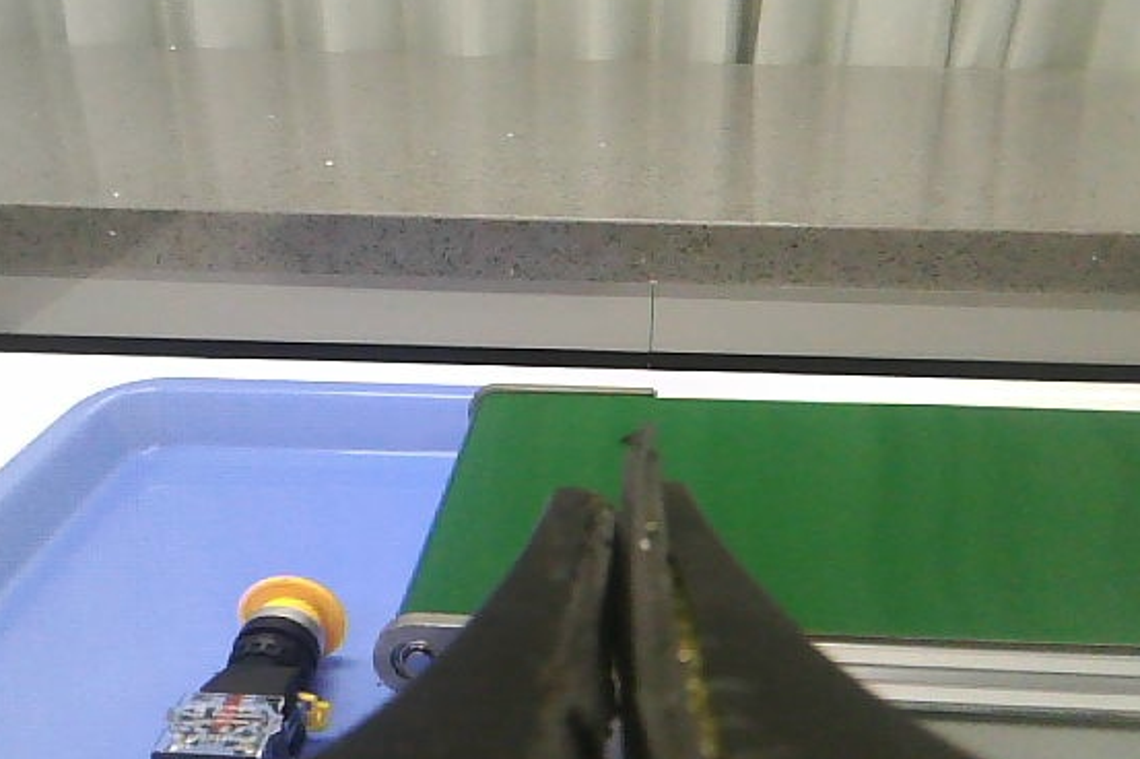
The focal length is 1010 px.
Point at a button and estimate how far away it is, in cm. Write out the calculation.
Location: (252, 687)
Opposite edges: (211, 680), (305, 739)
Size in pixels = sqrt((305 - 211)**2 + (739 - 680)**2) = 111 px
True size ~ 3.7 cm
Distance = focal length * true size / size in pixels = 1010 * 3.7 / 111 = 33.7 cm
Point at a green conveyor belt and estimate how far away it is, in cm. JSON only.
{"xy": [883, 508], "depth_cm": 36.3}
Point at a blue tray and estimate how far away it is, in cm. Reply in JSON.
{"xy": [79, 485], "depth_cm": 46.8}
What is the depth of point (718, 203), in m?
0.62
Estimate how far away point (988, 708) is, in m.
0.31
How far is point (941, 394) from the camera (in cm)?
59.4
